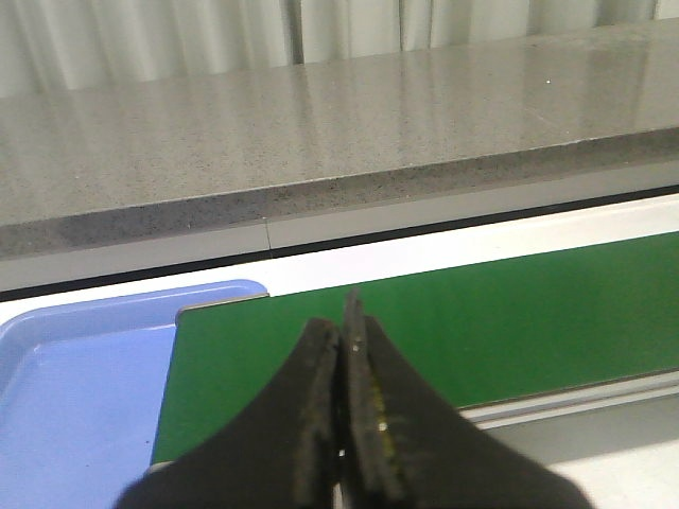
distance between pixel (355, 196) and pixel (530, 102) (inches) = 13
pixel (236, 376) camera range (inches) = 15
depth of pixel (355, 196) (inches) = 24
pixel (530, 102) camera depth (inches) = 30
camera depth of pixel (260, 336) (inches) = 16
